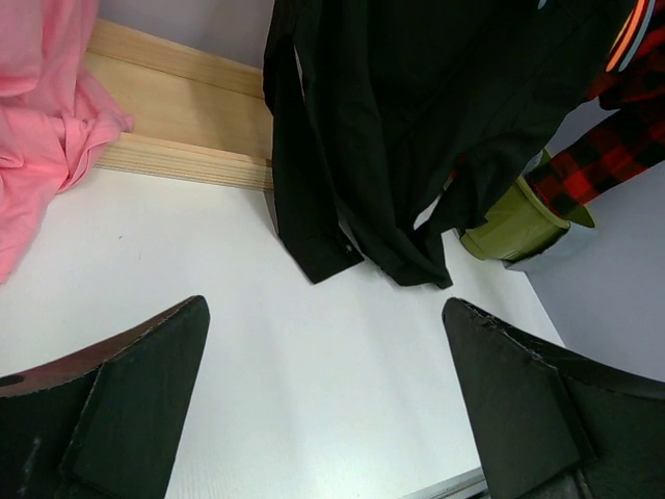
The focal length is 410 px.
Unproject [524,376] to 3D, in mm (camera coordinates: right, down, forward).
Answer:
(43, 28, 90)

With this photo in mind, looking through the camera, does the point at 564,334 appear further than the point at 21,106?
Yes

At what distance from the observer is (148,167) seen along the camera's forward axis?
0.52 m

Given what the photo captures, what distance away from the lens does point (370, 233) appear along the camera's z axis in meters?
0.53

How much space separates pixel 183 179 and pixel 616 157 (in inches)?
27.00

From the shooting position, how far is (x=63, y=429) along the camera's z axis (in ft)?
0.23

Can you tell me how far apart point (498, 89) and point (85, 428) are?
436 mm

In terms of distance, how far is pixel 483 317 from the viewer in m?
0.12

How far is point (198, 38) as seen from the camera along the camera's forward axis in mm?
651

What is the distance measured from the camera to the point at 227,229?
1.786 feet

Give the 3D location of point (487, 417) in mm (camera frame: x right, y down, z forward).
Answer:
(42, 45, 110)

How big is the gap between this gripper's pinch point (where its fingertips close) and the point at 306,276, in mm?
421

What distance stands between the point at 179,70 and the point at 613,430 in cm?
73.1

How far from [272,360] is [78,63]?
1.446 feet

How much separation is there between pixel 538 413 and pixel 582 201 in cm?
76.6

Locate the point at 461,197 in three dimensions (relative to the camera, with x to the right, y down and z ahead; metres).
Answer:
(0.167, -0.074, 0.529)

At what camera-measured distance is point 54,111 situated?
47.2 centimetres

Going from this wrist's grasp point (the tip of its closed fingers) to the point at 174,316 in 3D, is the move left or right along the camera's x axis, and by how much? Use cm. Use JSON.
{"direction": "left", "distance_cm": 4.5}

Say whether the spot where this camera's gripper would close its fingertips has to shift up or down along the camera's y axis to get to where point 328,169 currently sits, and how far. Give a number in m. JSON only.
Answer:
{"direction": "up", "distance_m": 0.124}

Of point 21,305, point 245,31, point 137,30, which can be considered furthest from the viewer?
point 245,31

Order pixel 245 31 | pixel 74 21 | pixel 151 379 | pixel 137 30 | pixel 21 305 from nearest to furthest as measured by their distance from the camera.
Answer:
pixel 151 379 < pixel 21 305 < pixel 74 21 < pixel 137 30 < pixel 245 31

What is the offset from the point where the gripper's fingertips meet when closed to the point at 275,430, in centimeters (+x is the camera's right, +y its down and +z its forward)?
(-6.0, 17.1, 28.3)

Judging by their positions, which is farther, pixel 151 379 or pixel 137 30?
pixel 137 30

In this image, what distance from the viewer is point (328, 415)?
47.2cm

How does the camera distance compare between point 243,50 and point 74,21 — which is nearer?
point 74,21

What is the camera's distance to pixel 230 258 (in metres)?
0.52

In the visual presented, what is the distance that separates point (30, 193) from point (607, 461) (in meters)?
0.52
